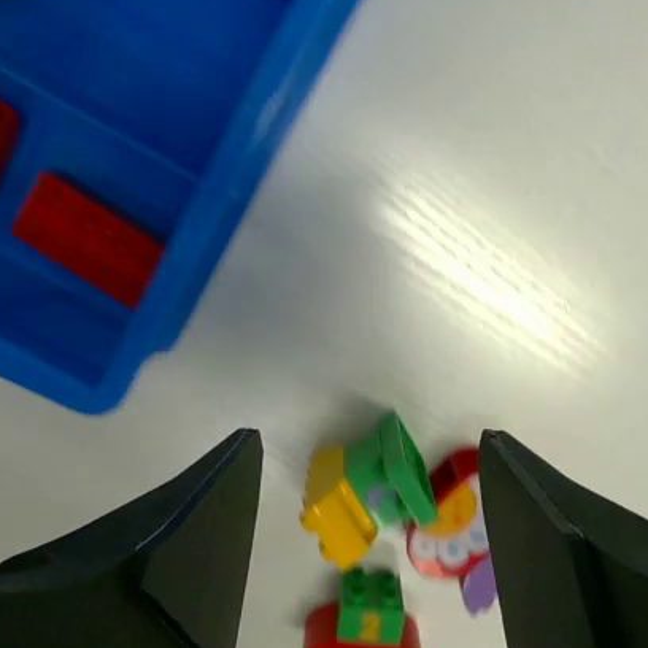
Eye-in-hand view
(1) One statement says the blue tray at (154, 77) is right of the image centre; another says it is left. Which should be accepted, the first or the second?
Solution: the second
(2) If only the left half of the picture were kept, would the part of the blue tray at (154, 77) be cropped out?
Solution: no
